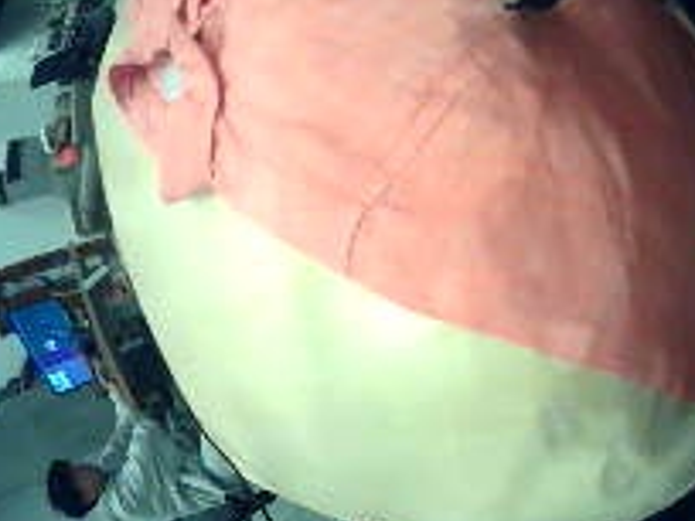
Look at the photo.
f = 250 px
So how far away from us is the point at (342, 338) in this picture? Answer in a sentence.
The camera is separated from the point at (342, 338) by 0.118 m.
The point at (124, 240) and the point at (482, 471): which one is nearer to the camera? Answer in a sentence.
Weighing the point at (124, 240) against the point at (482, 471) for camera distance, the nearer is the point at (482, 471).
which one is more distant the point at (304, 131) or the point at (223, 335)
Answer in a sentence.
Between the point at (304, 131) and the point at (223, 335), the one lying at greater depth is the point at (223, 335).
In this picture, how far from the camera is the point at (468, 291)? Answer in a sentence.
Relative to the camera, the point at (468, 291) sits at a depth of 0.085 m.
What's the depth of the point at (304, 325) in this frame? Tell me briefly.
The point at (304, 325) sits 0.129 m from the camera.
How much is the distance from the point at (124, 240) to the point at (342, 338)? Answer in a sentence.
Going straight from the point at (124, 240) to the point at (342, 338) covers 0.360 m.
Now find how far the point at (304, 131) is from the point at (223, 335). Answer in a sentence.
Measured in 3D, the distance from the point at (223, 335) to the point at (304, 131) is 0.159 m.
